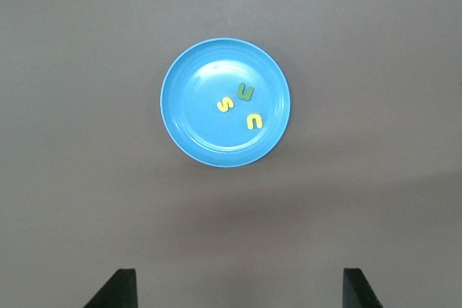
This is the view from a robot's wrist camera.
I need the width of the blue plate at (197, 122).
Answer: About 0.197 m.
